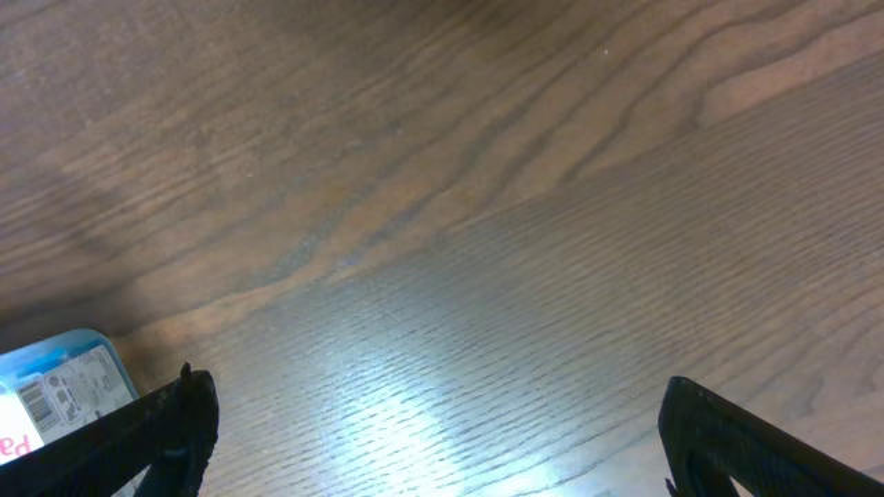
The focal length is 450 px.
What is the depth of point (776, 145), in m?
0.238
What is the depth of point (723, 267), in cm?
24.8
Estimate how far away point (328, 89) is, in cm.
24.0
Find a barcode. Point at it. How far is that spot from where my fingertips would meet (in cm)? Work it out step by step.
Where the fingertips would meet: at (437, 411), depth ≈ 9.5 cm
Barcode: at (42, 413), depth ≈ 20.8 cm
Forward = object depth - fingertip depth = 20.8 - 9.5 = 11.3 cm
Right of the fingertips ≈ -18.5 cm
Down from the fingertips ≈ 4.3 cm
Straight-line distance = sqrt(forward^2 + right^2 + down^2) = sqrt(11.3^2 + (-18.5)^2 + 4.3^2) = 22.1 cm
